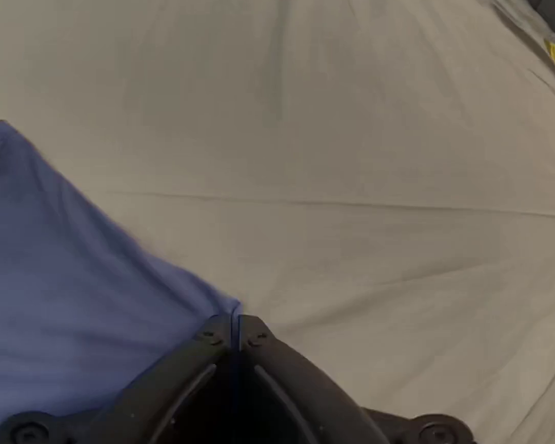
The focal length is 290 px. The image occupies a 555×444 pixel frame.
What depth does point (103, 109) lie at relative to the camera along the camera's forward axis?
0.420 ft

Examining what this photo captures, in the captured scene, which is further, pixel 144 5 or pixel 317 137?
pixel 144 5

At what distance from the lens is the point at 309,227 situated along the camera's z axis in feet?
0.407

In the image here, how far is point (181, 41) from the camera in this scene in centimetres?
14.9

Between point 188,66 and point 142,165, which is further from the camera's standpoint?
point 188,66

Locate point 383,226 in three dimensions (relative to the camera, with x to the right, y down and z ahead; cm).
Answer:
(4.9, 0.3, 12.9)

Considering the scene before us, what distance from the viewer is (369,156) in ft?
0.458

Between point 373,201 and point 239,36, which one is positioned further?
point 239,36

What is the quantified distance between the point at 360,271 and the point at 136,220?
98 mm

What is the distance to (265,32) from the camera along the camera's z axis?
0.160 metres

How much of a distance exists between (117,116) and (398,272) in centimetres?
15.6

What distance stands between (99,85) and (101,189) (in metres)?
0.069

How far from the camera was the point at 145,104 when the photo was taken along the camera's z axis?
0.433ft

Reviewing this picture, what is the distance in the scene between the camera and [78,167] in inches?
4.60

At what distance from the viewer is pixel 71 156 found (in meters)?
0.118

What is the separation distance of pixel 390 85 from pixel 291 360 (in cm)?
16.0

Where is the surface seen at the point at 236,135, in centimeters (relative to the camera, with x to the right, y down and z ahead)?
(-1.9, -4.1, 13.3)

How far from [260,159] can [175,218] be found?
0.153 ft

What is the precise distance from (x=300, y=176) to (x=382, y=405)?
0.353 ft

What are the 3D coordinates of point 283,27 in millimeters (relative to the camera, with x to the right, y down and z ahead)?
(8, -127, 164)

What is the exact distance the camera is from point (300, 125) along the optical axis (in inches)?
5.50
